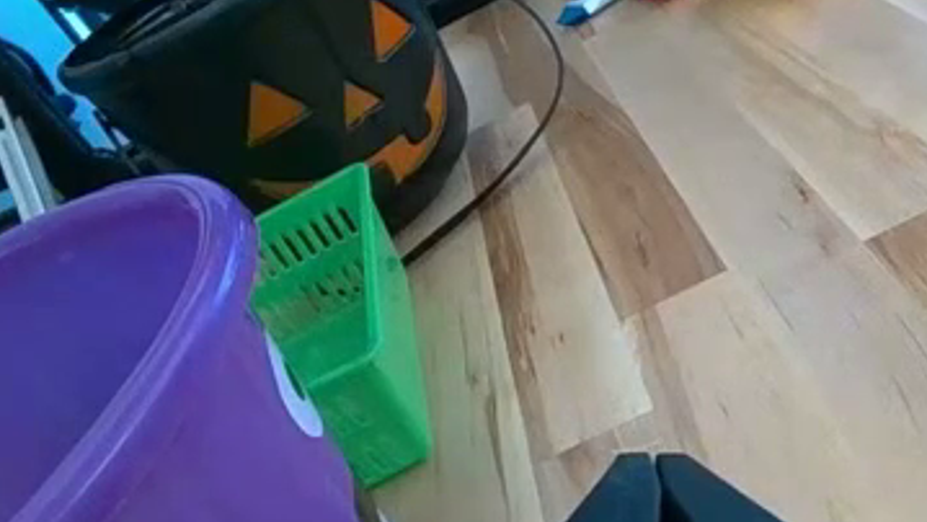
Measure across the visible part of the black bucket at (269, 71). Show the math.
Actual size ≈ 14.1 cm
Edges: (164, 159), (432, 25)
Size in the image = √((432 − 164)² + (159 − 25)²) = 300 px
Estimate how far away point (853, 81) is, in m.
0.364
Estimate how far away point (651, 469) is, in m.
0.099
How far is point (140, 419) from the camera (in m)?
0.121
